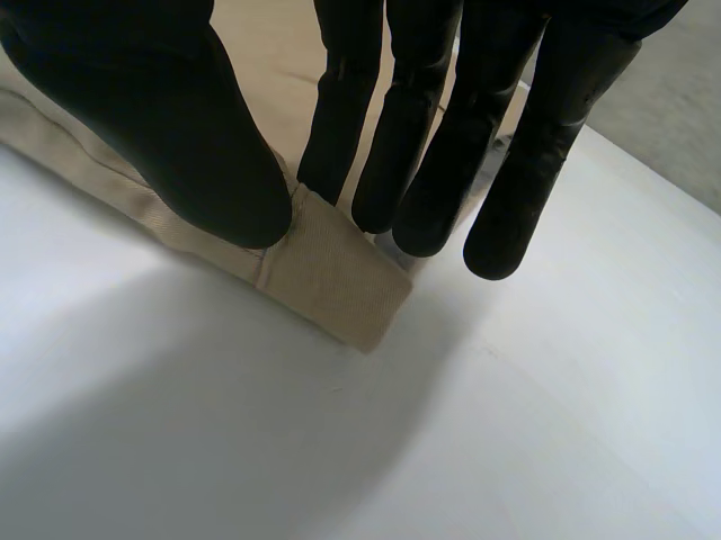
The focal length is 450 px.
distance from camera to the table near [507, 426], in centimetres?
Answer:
About 24.8 cm.
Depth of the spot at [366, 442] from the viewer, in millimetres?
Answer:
About 212 mm.
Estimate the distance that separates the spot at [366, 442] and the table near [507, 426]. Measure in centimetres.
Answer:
About 8.8 cm.
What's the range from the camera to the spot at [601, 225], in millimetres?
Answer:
About 405 mm.
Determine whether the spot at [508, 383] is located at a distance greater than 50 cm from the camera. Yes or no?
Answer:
No.
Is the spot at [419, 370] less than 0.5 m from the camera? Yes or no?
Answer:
Yes.
